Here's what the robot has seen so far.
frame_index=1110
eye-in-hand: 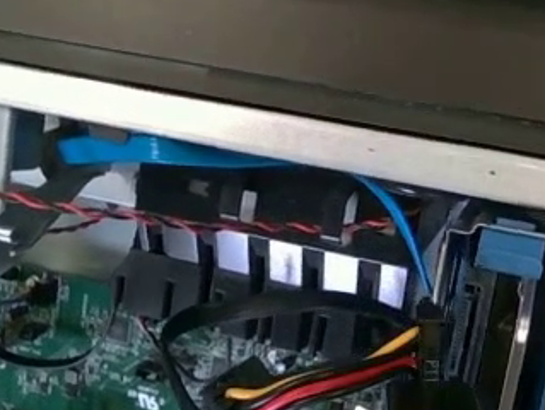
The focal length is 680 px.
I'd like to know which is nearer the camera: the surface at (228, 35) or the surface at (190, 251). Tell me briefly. The surface at (228, 35) is nearer.
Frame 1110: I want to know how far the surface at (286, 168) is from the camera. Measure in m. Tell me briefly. 0.234 m.
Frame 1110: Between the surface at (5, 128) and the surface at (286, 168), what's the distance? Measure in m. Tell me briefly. Close to 0.085 m.
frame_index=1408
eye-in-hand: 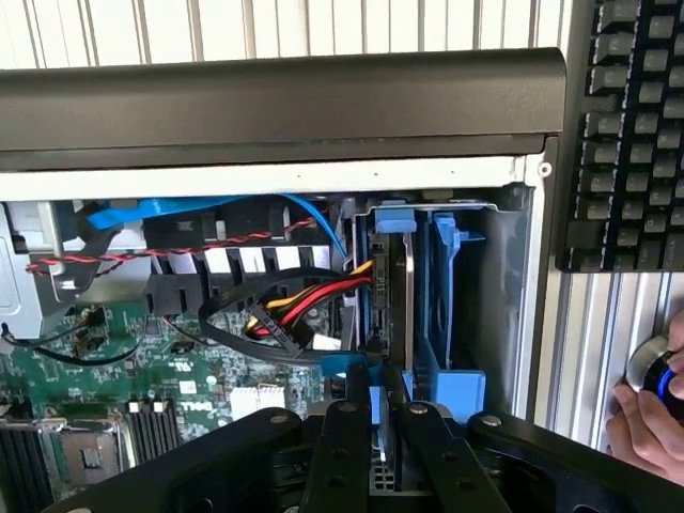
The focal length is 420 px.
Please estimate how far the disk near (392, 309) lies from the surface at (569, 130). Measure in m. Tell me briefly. It's about 0.216 m.
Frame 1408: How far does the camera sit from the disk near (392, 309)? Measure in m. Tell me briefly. It's roughly 0.188 m from the lens.
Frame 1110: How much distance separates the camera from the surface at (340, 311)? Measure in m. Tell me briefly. Roughly 0.242 m.
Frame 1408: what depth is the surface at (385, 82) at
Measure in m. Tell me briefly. Roughly 0.147 m from the viewpoint.
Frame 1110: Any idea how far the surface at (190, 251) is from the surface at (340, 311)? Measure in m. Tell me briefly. ~0.061 m
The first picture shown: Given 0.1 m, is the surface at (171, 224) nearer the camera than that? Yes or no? no
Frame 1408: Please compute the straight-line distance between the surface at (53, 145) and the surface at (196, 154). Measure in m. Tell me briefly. It's about 0.054 m.
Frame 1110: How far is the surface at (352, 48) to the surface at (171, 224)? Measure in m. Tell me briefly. They're about 0.123 m apart.
